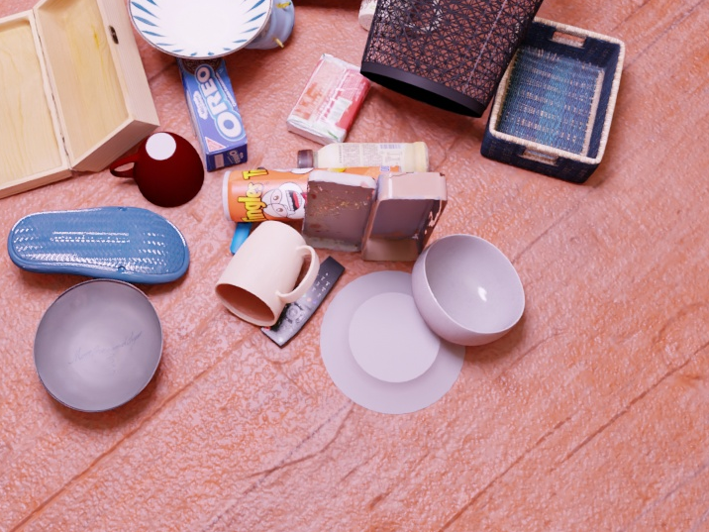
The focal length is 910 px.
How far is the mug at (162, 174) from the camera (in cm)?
111.6
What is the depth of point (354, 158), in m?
1.11
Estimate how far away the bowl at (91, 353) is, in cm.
104.3
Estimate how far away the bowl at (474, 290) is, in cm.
106.4
